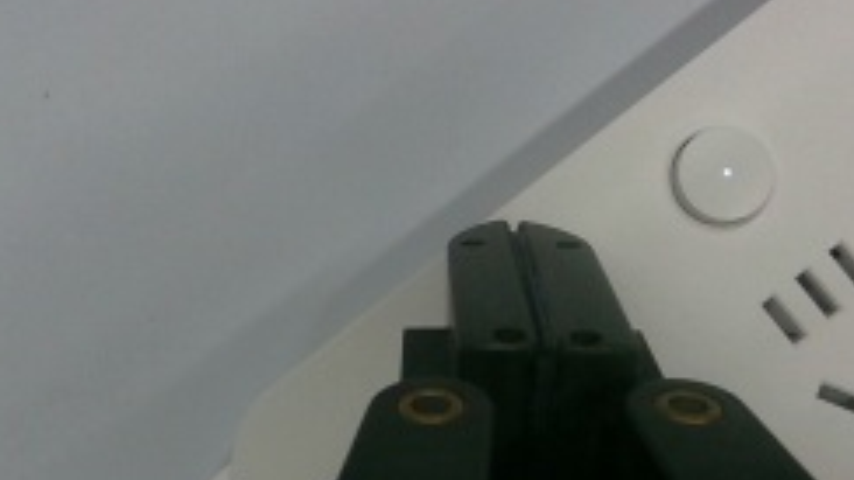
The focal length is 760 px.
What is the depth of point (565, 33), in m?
0.148
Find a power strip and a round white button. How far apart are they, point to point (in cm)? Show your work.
Power strip: at (838, 236), depth ~ 11.1 cm
Round white button: at (722, 176), depth ~ 11.1 cm
Gap in the image plane ~ 1.9 cm
Depth gap = 11.1 - 11.1 = 0.0 cm
Distance = sqrt(gap in the image plane**2 + depth gap**2) = sqrt(1.9**2 + 0.0**2) = 1.9 cm
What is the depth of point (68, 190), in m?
0.150
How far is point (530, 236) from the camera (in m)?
0.107
